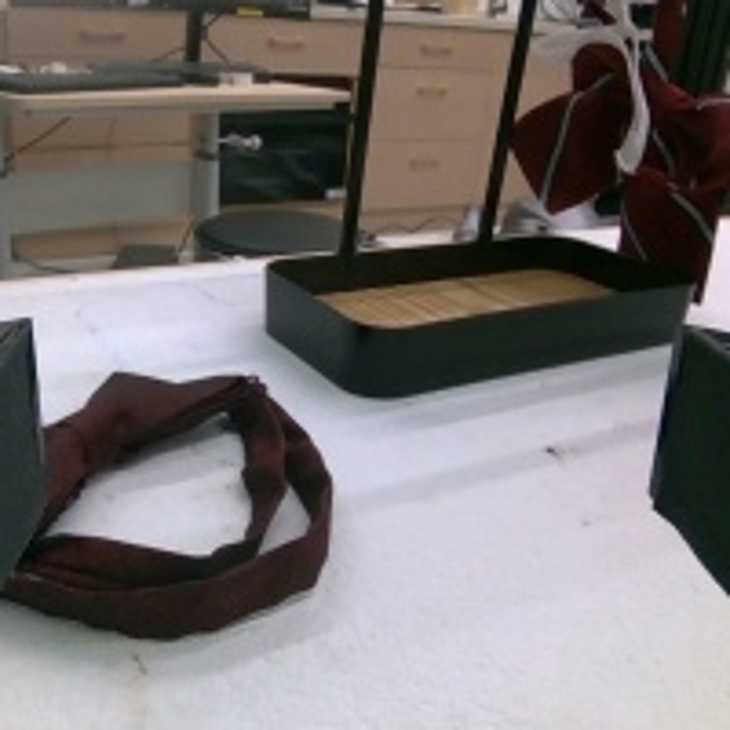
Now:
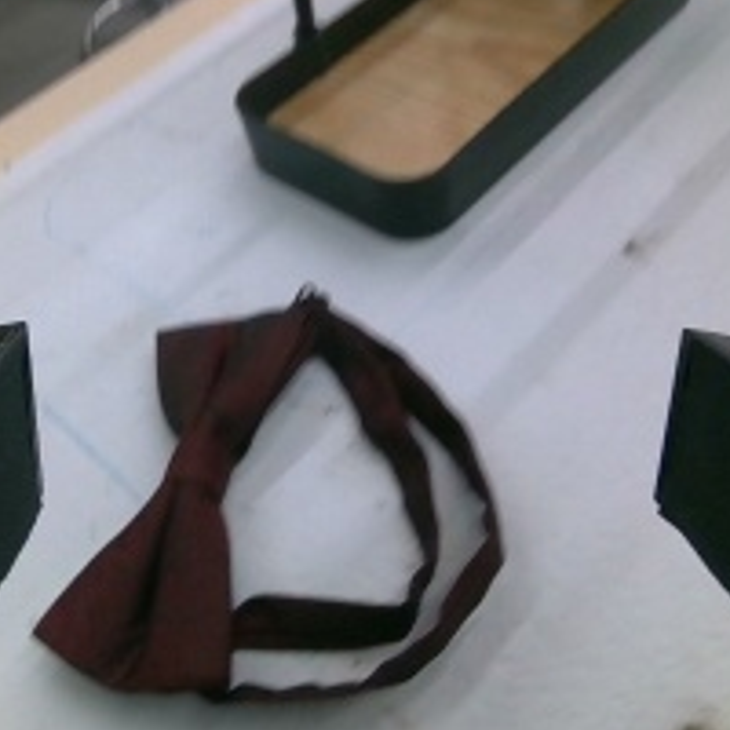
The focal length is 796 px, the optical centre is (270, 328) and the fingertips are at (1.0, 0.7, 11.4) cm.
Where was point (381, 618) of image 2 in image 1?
[176, 568]
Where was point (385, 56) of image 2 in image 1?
[404, 296]
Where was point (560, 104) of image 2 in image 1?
[529, 348]
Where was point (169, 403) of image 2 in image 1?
[94, 395]
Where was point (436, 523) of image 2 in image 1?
[265, 532]
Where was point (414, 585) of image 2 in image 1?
[220, 551]
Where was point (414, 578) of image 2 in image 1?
[223, 547]
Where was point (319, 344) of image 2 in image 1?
[239, 410]
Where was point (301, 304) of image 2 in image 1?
[238, 378]
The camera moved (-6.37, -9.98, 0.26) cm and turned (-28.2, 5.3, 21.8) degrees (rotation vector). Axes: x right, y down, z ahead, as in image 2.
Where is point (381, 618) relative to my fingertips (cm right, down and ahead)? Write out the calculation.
Match in image 1: (176, 568)
Lens distortion: small
Without the rotation = (176, 568) rotated by (28.2, -5.3, -21.8) degrees = (125, 208)
Parallax in y = 208 - 618 = -410 px
Pixels from centre = 208 - 328 = -120 px
Depth = (focal length * move down - pixels from centre * move ahead) / parallax = (796 * (-9.98) - (-120) * 0.26) / (-410) = (-7944.08 - (-31.2)) / (-410) = -7912.88 / (-410) = 19.3 cm
Right of the camera = (x - centre x) * depth / focal length = (381 - 270) * 19.3 / 796 = 2.7 cm
Down from the camera = (y - centre y) * depth / focal length = (618 - 328) * 19.3 / 796 = 7.0 cm
From the fingertips = (right, down, depth) - fingertips = (2.7, 7.0, 19.3) - (1.0, 0.7, 11.4) = (1.7, 6.3, 7.9) cm
Between the fingers? no
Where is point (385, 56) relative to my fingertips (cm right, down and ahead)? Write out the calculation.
Match in image 1: (404, 296)
Lens distortion: small
Without the rotation = (404, 296) rotated by (28.2, -5.3, -21.8) degrees = (238, -172)
Parallax in y = -172 - 56 = -228 px
Pixels from centre = -172 - 328 = -500 px
Depth = (focal length * move down - pixels from centre * move ahead) / parallax = (796 * (-9.98) - (-500) * 0.26) / (-228) = (-7944.08 - (-130)) / (-228) = -7814.08 / (-228) = 34.3 cm
Right of the camera = (x - centre x) * depth / focal length = (385 - 270) * 34.3 / 796 = 5.0 cm
Down from the camera = (y - centre y) * depth / focal length = (56 - 328) * 34.3 / 796 = -11.7 cm
From the fingertips = (right, down, depth) - fingertips = (5.0, -11.7, 34.3) - (1.0, 0.7, 11.4) = (4.0, -12.4, 22.9) cm
Between the fingers? no
